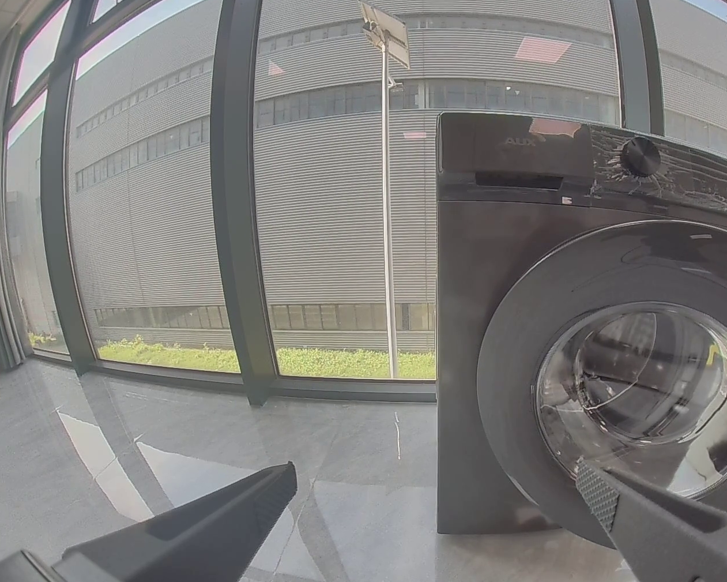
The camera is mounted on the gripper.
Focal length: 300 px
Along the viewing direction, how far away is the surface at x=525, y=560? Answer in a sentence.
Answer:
From where the picture was taken, the surface at x=525, y=560 is about 43.4 cm away.
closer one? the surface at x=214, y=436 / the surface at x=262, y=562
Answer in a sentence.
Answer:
Of the surface at x=214, y=436 and the surface at x=262, y=562, the one in front from the camera's view is the surface at x=262, y=562.
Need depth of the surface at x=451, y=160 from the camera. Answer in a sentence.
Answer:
Along the camera's viewing axis, the surface at x=451, y=160 is 36.5 cm out.
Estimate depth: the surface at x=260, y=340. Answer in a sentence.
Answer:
From the viewpoint of this photo, the surface at x=260, y=340 is 122.7 cm away.
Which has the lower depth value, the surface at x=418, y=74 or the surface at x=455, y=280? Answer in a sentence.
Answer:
Looking at the surface at x=418, y=74 and the surface at x=455, y=280, the camera sits closer to the surface at x=455, y=280.
